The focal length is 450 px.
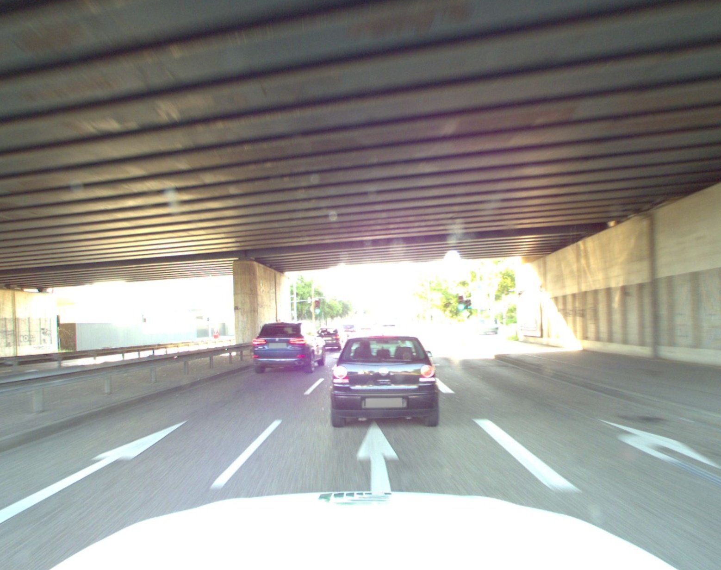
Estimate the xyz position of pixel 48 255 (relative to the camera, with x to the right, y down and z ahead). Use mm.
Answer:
(-14356, -1285, 20453)

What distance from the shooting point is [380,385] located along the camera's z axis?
6.10 meters

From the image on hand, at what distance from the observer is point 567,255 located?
20.8m

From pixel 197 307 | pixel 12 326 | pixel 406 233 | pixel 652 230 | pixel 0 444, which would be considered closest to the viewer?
pixel 0 444

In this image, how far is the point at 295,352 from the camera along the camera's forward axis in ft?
45.4

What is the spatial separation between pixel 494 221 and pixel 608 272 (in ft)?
15.1

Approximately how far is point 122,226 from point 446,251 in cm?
1546

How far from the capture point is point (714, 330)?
11.5m

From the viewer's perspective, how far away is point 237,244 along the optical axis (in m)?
19.7

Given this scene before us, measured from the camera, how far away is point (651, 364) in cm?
1228

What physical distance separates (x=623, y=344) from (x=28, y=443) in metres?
17.0

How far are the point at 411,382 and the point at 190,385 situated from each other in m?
7.44

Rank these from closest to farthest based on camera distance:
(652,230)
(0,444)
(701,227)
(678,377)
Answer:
(0,444)
(678,377)
(701,227)
(652,230)

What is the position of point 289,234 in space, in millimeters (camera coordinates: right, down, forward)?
(-2865, -1932, 18117)

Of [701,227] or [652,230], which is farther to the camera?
[652,230]

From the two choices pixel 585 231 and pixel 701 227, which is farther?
pixel 585 231

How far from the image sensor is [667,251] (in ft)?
44.0

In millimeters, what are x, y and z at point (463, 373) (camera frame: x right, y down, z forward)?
(3168, 2713, 13735)

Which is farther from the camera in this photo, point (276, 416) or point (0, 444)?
point (276, 416)

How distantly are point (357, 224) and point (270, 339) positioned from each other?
215 inches

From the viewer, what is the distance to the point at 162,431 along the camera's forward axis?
6.45m

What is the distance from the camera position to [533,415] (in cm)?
738

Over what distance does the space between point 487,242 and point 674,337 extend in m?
9.97
